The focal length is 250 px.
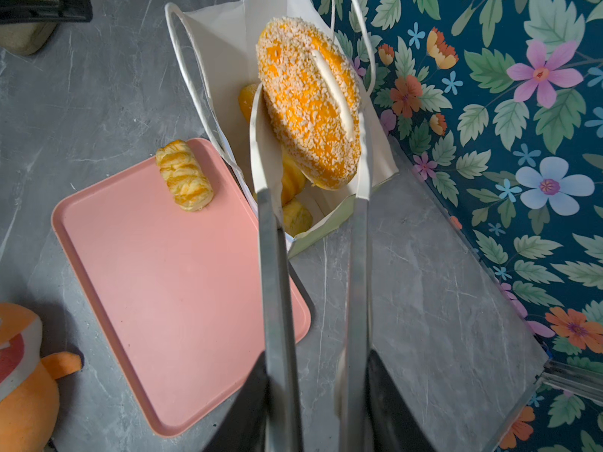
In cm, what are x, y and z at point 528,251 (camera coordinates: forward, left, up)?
(42.8, -40.2, -4.2)

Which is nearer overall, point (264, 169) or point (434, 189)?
point (264, 169)

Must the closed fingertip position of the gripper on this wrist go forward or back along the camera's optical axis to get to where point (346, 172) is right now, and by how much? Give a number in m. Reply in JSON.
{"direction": "forward", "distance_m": 0.056}

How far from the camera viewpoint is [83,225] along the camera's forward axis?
428 millimetres

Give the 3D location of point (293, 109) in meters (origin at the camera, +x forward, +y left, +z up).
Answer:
(0.147, 0.004, 0.064)

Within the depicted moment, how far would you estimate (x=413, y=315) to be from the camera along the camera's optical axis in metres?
0.47

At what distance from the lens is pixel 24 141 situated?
445mm

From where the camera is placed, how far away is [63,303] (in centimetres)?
40.7

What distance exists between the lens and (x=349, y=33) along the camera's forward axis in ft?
1.66

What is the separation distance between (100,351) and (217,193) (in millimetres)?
281

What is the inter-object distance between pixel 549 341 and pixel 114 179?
86.4 cm

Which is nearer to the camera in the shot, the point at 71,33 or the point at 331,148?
the point at 331,148

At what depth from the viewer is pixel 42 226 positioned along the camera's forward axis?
423mm

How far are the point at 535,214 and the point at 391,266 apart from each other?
0.785 ft

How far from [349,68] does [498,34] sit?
31.7cm

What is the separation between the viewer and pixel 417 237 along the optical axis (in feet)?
1.63

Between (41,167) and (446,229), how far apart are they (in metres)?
0.73

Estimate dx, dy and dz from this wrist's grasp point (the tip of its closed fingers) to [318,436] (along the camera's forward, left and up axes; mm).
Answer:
(314, -23, -264)

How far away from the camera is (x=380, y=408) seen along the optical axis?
6.2 centimetres

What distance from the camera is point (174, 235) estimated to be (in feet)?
1.44

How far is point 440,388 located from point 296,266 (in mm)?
326

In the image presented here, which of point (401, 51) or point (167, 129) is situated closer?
point (401, 51)

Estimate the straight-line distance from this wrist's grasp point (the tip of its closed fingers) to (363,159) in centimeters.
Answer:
9.7

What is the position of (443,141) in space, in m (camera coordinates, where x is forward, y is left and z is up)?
(0.455, -0.265, 0.148)

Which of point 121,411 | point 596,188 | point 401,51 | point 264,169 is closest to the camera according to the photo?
point 264,169

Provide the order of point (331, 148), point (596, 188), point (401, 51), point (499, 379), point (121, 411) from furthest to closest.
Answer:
point (499, 379), point (401, 51), point (121, 411), point (596, 188), point (331, 148)

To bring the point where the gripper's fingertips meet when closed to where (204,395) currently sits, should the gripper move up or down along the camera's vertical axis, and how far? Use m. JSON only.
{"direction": "down", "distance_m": 0.192}
